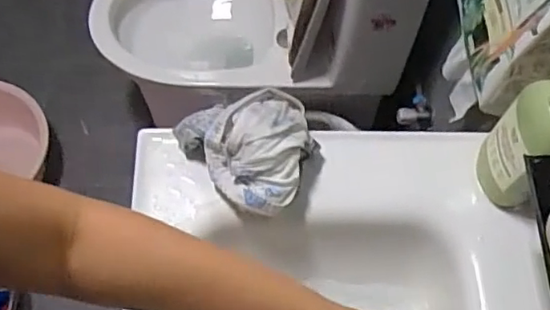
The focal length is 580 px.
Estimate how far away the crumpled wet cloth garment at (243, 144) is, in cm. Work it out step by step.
Endpoints: (176, 139), (313, 140)
Actual size ≈ 15.6 cm
Size in pixels = sqrt((313 - 176)^2 + (140 - 139)^2) = 137 px
Distance = focal length * actual size / size in pixels = 580 * 15.6 / 137 = 66.0 cm
